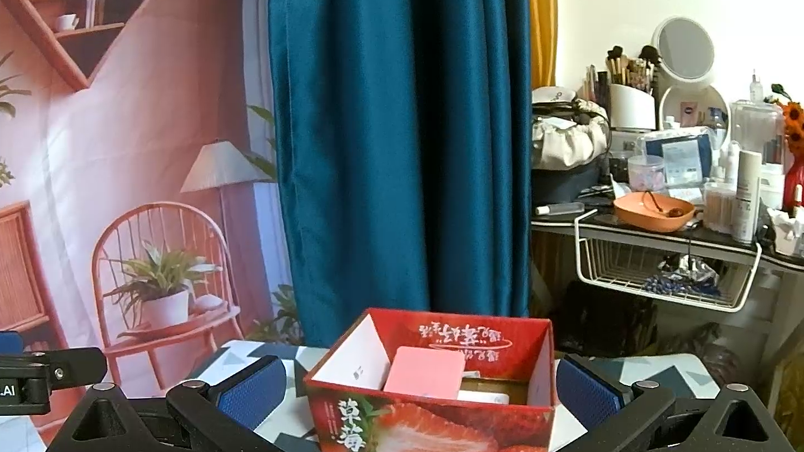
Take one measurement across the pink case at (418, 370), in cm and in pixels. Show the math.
Physical size ≈ 10.7 cm
Endpoints: (390, 367), (462, 376)
Size in the image = √((462 − 390)² + (376 − 367)²) = 73 px
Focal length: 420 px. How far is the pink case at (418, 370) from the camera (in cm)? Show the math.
Depth = focal length × physical size ÷ size in the image = 420 × 10.7 ÷ 73 = 61.6 cm
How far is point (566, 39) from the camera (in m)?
1.01
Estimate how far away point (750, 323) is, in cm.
95.2
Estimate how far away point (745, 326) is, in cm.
96.2
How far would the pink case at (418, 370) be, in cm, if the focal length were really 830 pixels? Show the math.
Depth = focal length × physical size ÷ size in the image = 830 × 10.7 ÷ 73 = 121.7 cm
